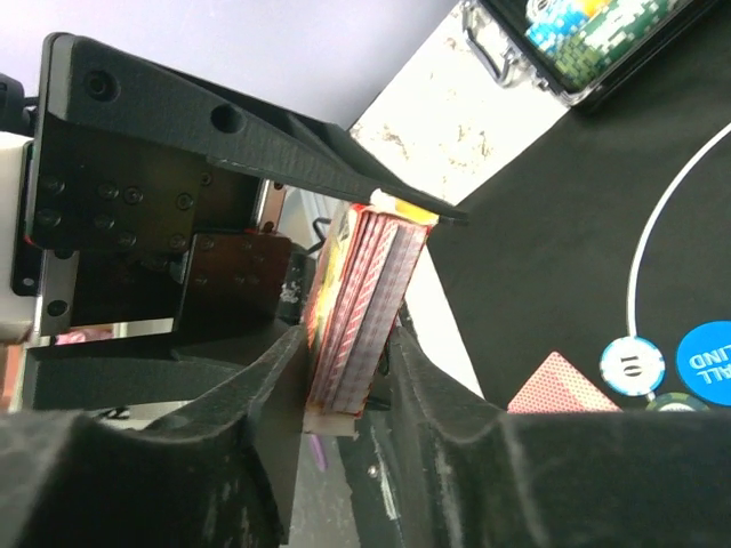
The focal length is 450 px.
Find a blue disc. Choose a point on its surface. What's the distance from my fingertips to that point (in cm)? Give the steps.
Where the fingertips would meet: at (351, 336), depth: about 14.9 cm
Blue disc: at (704, 351), depth: about 27.5 cm
Ahead = object depth - fingertip depth = 27.5 - 14.9 = 12.6 cm
Right of the fingertips: about 21.4 cm
Down from the fingertips: about 2.6 cm
Distance = sqrt(ahead^2 + right^2 + down^2) = sqrt(12.6^2 + 21.4^2 + 2.6^2) = 25.0 cm
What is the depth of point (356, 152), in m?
0.171
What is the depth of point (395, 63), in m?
0.609
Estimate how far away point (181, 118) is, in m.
0.125
